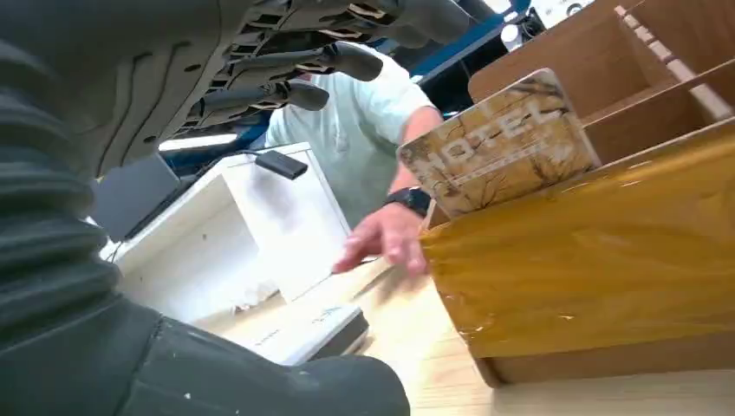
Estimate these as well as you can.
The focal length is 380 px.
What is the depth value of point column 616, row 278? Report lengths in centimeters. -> 11.1 centimeters from the camera.
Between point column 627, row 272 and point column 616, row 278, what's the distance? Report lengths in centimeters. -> Close to 0.4 centimeters.
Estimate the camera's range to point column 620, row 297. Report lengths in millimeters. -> 113 millimeters, roughly.
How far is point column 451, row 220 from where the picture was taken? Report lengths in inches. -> Close to 5.5 inches.
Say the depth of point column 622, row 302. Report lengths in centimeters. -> I'd estimate 11.3 centimeters.
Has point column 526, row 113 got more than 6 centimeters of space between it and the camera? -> yep
